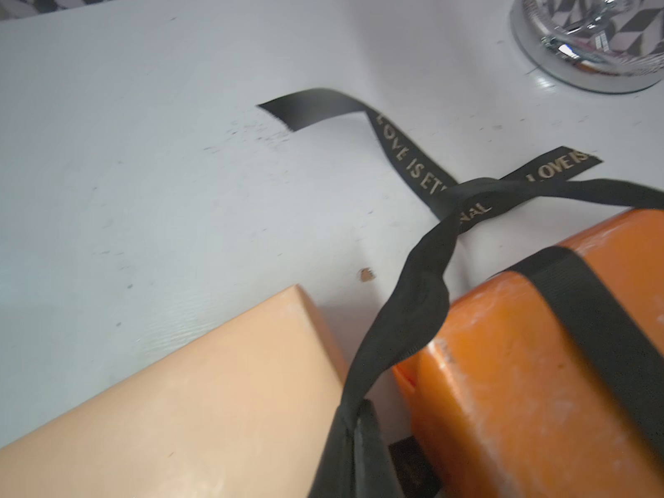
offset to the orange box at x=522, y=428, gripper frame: Right 63 millimetres, down 0 millimetres, back 4 millimetres.
